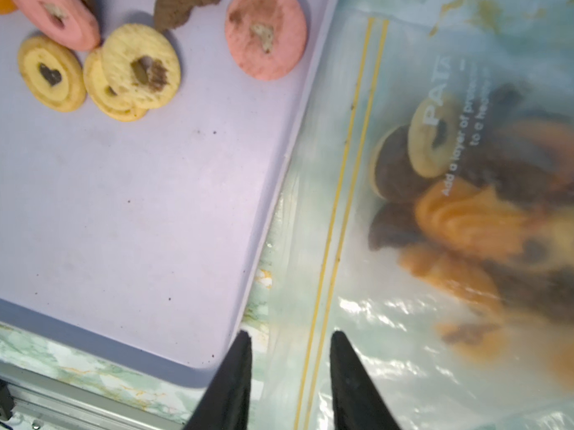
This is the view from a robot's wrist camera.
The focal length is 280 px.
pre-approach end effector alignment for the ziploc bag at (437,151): 6 cm right / 5 cm up.
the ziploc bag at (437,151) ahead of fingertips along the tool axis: 5 cm.
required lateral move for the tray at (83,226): Left.
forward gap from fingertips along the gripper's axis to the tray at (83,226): 8 cm.
